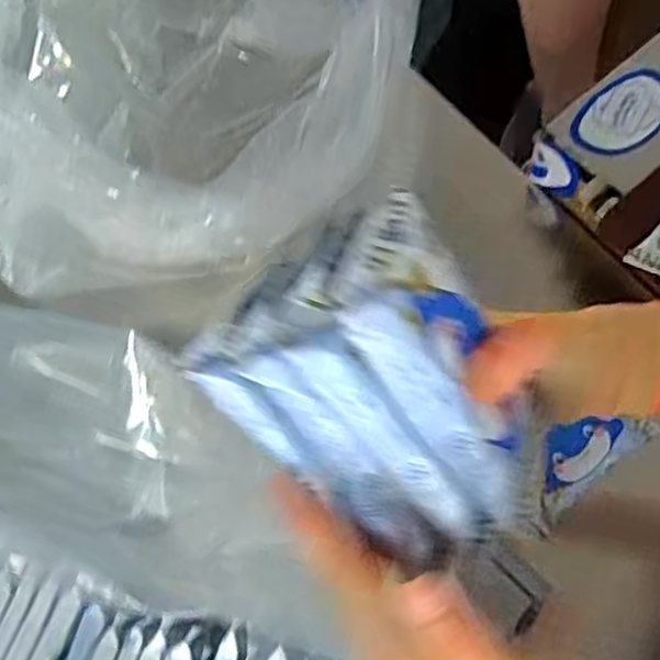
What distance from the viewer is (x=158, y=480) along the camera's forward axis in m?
0.528

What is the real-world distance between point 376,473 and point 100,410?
28.0cm

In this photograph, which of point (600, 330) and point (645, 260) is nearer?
point (600, 330)

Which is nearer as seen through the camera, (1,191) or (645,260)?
(645,260)

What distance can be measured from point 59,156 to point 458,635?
1.799 feet

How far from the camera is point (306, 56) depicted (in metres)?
0.819

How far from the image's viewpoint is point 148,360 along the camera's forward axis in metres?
0.506

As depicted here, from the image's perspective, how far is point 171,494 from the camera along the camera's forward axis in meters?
0.530

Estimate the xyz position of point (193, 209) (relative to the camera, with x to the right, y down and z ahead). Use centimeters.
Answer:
(-11.5, -9.9, 68.4)

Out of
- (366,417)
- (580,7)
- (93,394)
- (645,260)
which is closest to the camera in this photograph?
(366,417)

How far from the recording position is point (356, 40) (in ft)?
2.510

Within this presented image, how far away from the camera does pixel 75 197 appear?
660 mm

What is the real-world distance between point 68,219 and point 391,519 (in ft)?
1.576

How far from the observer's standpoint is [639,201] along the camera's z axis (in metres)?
0.635

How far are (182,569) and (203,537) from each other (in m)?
0.031

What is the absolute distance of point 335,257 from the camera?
286 mm

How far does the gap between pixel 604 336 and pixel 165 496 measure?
332 mm

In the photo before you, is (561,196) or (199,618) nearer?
(199,618)

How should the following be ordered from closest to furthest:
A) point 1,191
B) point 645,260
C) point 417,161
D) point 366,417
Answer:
1. point 366,417
2. point 645,260
3. point 1,191
4. point 417,161

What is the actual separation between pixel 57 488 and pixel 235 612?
0.154 metres

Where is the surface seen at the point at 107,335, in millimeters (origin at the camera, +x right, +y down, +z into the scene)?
(-141, 7, 498)

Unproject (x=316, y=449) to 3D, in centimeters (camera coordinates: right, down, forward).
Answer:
(-0.5, 4.9, 29.6)

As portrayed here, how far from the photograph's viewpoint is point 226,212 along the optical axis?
2.288 ft
